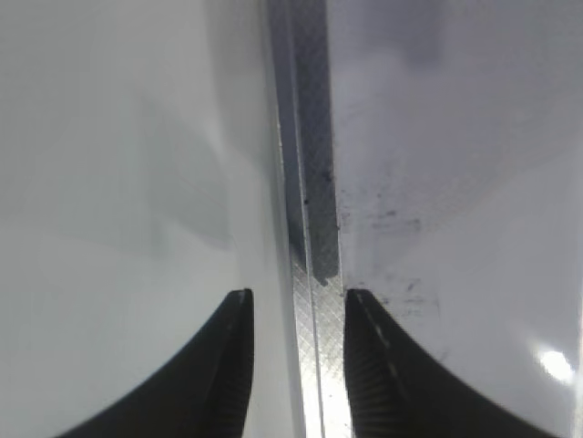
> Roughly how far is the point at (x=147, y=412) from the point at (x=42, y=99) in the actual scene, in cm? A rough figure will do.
approximately 10 cm
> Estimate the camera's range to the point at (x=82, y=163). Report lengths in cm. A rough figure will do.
approximately 13 cm
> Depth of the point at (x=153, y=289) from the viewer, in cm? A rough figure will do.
approximately 14 cm
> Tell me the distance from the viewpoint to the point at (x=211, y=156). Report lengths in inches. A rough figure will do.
approximately 5 in
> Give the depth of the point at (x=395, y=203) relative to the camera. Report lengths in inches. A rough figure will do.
approximately 6 in
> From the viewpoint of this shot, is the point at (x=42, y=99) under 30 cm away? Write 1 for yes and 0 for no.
1
